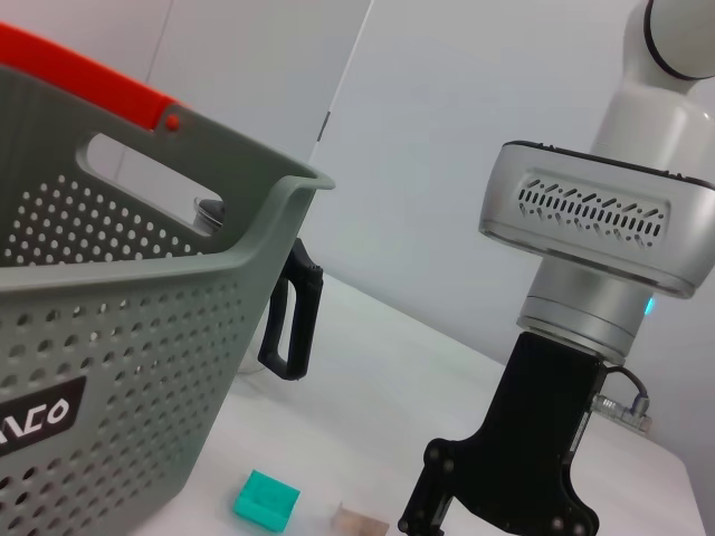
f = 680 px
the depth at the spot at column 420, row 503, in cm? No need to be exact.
Roughly 35 centimetres.
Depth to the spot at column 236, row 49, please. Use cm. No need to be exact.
Somewhere near 67 centimetres.
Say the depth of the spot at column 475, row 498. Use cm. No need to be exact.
Estimated at 33 centimetres.
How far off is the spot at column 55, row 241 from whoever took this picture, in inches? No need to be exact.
I'd estimate 17 inches.
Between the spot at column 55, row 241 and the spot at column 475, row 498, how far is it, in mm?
296 millimetres
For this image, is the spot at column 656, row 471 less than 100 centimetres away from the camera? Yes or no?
Yes
